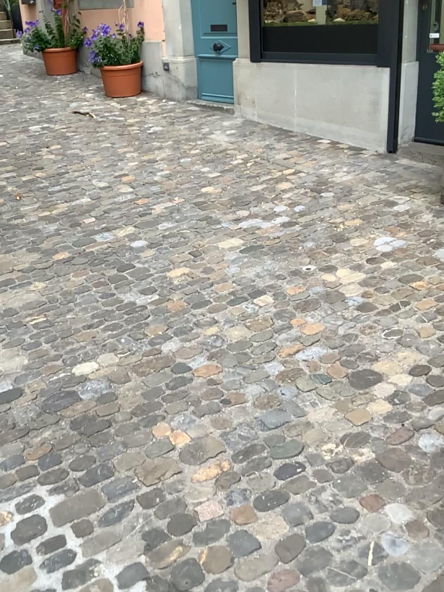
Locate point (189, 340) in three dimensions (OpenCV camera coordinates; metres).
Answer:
(-0.14, 0.19, 3.02)

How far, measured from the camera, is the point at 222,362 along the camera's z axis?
9.36 ft

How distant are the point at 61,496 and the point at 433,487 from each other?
1.17 m

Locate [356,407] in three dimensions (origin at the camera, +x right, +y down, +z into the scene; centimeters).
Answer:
(49, 41, 253)

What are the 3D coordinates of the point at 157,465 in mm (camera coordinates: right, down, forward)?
(-216, 566, 2296)

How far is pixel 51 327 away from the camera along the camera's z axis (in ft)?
10.4

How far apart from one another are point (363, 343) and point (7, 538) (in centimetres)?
162

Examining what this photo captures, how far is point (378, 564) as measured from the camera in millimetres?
1904

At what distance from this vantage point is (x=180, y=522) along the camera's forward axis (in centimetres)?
206

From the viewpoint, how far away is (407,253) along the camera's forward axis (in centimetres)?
373

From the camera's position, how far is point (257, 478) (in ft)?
7.30

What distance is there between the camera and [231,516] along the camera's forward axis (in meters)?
2.08

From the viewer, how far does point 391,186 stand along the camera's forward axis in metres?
4.76

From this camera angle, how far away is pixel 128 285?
3526 mm

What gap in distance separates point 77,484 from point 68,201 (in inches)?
113

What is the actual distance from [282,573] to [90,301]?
1.86 metres

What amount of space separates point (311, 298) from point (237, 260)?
0.59 m
